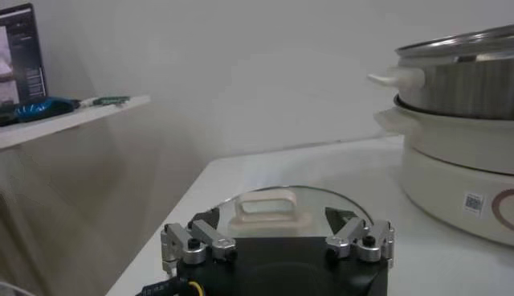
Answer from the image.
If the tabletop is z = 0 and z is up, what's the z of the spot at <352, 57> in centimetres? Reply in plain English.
The spot at <352, 57> is 21 cm above the tabletop.
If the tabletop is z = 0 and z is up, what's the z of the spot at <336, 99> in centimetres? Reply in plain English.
Relative to the tabletop, the height of the spot at <336, 99> is 11 cm.
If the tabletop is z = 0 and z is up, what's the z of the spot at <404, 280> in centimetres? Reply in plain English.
Relative to the tabletop, the height of the spot at <404, 280> is 0 cm.
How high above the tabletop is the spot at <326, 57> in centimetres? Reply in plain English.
Relative to the tabletop, the height of the spot at <326, 57> is 22 cm.
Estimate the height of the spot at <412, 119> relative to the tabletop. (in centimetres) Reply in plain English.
The spot at <412, 119> is 13 cm above the tabletop.
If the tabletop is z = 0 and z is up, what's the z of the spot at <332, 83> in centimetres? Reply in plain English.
Measured up from the tabletop, the spot at <332, 83> is at 15 cm.
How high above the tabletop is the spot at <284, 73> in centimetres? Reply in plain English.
Relative to the tabletop, the height of the spot at <284, 73> is 19 cm.
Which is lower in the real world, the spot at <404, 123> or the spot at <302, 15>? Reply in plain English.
The one that's lower is the spot at <404, 123>.
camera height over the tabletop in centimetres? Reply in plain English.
The lens's height over the tabletop is 23 cm.
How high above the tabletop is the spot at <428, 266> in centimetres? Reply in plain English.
Measured up from the tabletop, the spot at <428, 266> is at 0 cm.
